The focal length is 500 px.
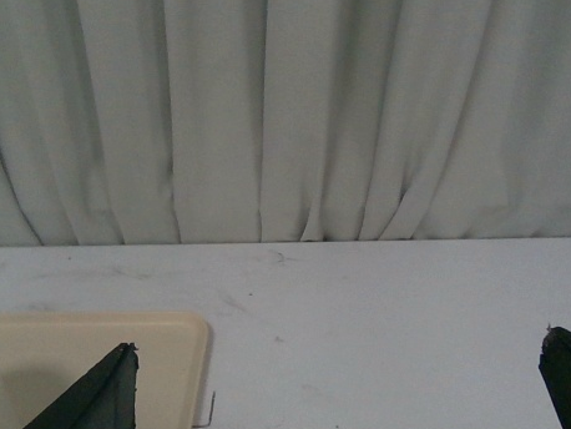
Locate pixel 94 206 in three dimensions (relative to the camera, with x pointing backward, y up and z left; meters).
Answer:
(-0.585, 0.009, 0.227)

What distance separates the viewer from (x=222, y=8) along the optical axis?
46.8 centimetres

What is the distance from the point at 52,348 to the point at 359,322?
0.305 m

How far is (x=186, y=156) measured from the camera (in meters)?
0.546

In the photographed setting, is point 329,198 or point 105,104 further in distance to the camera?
point 329,198

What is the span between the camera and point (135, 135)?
0.528 metres

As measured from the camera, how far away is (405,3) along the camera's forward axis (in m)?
0.469

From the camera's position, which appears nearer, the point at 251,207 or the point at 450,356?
the point at 450,356

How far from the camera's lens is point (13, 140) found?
538 mm

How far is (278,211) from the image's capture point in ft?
1.985

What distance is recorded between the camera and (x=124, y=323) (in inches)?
19.77

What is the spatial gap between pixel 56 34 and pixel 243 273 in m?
0.314

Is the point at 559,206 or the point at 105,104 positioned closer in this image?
the point at 105,104

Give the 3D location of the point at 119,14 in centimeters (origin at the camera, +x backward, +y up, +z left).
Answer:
(-46.0, 18.4, 15.3)

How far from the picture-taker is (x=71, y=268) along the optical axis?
591 mm

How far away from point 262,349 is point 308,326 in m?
0.058

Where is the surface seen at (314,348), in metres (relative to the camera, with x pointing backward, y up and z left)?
(-0.473, -0.129, -0.028)

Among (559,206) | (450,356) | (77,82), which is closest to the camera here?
(450,356)

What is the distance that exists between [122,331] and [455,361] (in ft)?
1.068

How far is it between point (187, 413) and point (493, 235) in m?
0.450

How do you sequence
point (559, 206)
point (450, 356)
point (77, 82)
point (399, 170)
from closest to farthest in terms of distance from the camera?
point (450, 356) < point (77, 82) < point (399, 170) < point (559, 206)

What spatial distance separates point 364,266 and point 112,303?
29.2cm

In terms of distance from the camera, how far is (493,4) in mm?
479
